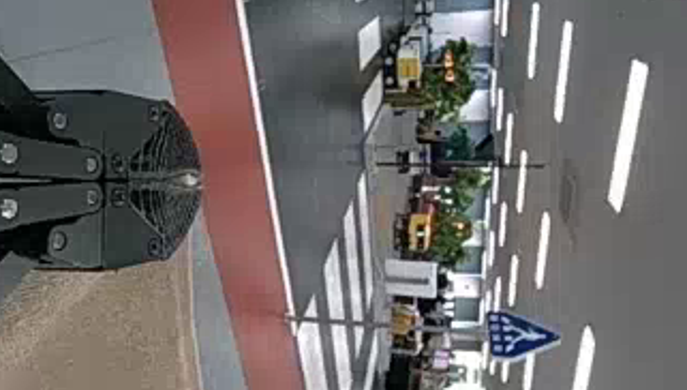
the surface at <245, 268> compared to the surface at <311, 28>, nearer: the surface at <245, 268>
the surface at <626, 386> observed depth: 12.3 feet
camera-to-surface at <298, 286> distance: 13.2 feet
